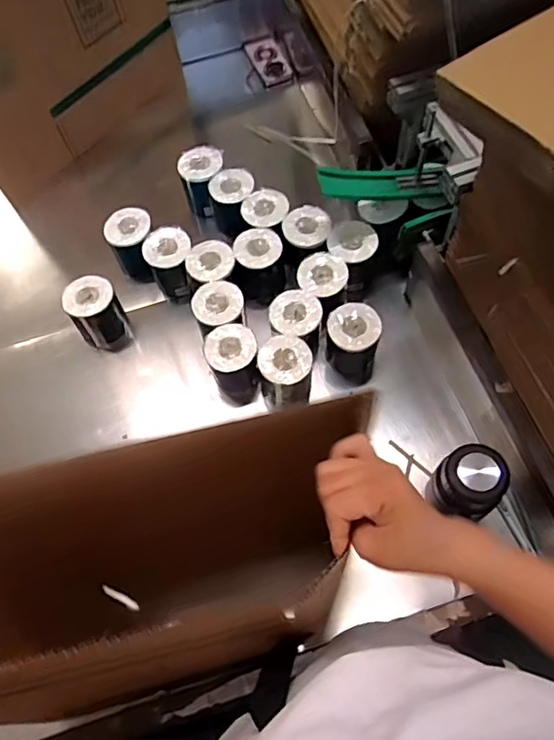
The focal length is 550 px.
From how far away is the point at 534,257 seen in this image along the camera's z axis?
0.755 m

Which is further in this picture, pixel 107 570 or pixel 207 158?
pixel 207 158

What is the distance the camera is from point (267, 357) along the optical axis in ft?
3.111

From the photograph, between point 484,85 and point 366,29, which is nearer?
point 366,29

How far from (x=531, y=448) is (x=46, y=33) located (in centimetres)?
118.0

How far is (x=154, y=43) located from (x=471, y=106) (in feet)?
3.013

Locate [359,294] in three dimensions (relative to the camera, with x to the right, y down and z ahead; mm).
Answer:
(170, -154, 1148)

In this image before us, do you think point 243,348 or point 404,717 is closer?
point 404,717

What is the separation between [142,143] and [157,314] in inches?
20.17

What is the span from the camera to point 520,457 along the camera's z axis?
33.26 inches

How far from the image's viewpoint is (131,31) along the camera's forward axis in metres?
1.244

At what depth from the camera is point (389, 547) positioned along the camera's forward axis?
0.390 metres

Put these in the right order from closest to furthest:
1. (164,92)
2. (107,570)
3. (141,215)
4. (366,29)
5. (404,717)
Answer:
1. (404,717)
2. (107,570)
3. (366,29)
4. (141,215)
5. (164,92)

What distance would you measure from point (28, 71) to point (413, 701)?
128.2 cm

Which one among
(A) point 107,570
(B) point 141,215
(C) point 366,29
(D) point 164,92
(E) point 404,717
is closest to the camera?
(E) point 404,717

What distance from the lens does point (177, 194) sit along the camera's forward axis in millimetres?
1245

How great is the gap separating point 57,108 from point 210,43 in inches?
19.19

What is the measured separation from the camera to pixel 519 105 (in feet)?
3.456

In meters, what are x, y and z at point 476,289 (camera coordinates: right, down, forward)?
(0.313, -0.125, 0.878)

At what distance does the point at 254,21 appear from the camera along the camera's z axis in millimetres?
1476

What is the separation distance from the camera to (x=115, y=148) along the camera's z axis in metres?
1.358

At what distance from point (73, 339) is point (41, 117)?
19.66 inches

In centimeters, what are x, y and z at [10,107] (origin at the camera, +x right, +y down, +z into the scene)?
(-54.5, -53.5, 114.9)
